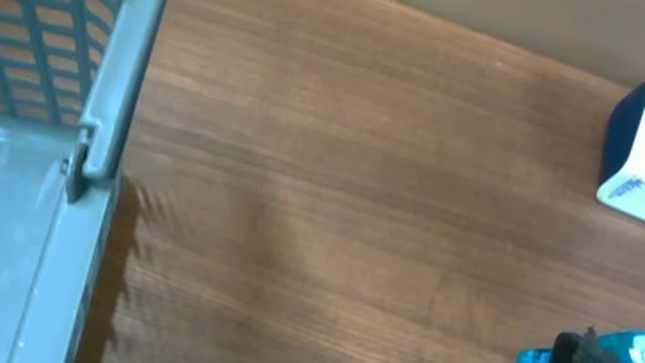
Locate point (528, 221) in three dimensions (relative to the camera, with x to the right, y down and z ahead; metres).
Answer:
(0.189, 0.037, 0.560)

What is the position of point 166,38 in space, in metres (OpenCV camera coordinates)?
(-0.154, -0.140, 0.548)

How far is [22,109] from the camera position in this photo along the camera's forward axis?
1.422 feet

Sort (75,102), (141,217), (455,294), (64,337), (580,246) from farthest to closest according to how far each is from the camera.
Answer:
(580,246) > (455,294) > (141,217) > (75,102) > (64,337)

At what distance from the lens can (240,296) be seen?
46.6cm

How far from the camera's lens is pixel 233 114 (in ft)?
1.741

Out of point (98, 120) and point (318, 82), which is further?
point (318, 82)

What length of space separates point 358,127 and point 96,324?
0.956 feet

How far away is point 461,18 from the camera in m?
0.645

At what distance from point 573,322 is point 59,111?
46.6 centimetres

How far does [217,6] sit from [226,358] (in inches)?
13.55

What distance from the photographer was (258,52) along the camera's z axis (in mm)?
566

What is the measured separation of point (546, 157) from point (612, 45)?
145 mm

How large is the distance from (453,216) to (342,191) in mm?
106

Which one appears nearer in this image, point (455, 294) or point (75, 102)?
point (75, 102)

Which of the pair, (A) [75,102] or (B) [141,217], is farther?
(B) [141,217]

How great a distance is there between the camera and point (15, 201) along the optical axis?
0.433 metres

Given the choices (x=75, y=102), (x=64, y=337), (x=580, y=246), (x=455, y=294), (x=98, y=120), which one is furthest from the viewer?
(x=580, y=246)

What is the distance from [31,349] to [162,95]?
0.380 meters

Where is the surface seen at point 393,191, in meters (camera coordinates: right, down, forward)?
(0.063, 0.009, 0.538)

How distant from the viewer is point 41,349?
6.73 inches

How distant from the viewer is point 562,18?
612 millimetres

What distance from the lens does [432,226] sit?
1.750ft
